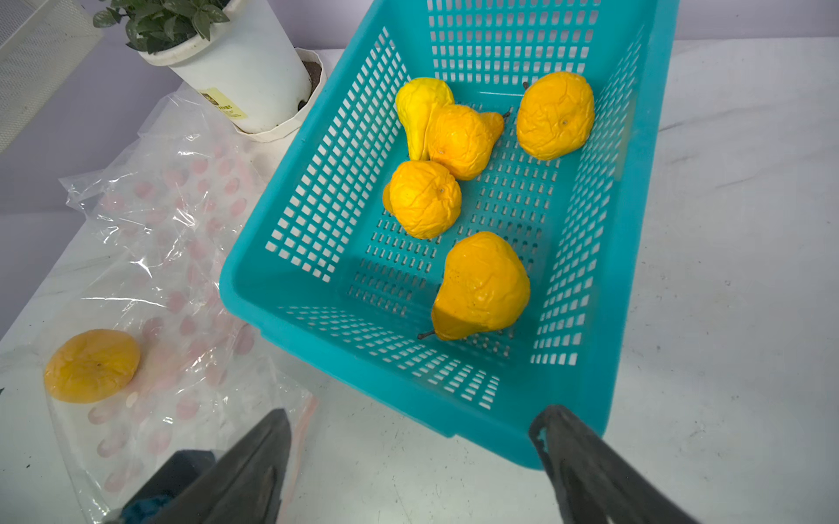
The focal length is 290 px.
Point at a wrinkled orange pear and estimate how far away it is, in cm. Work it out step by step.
Pixel: (91, 365)
Opposite edges: (79, 334), (104, 398)
Span in pixels = sqrt((104 - 79)^2 + (398 - 334)^2) = 69 px
Physical span ≈ 7.2 cm
Depth = focal length * physical span / span in pixels = 290 * 7.2 / 69 = 30.3 cm
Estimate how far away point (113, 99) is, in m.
0.540
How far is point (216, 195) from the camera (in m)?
0.430
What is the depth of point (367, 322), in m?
0.274
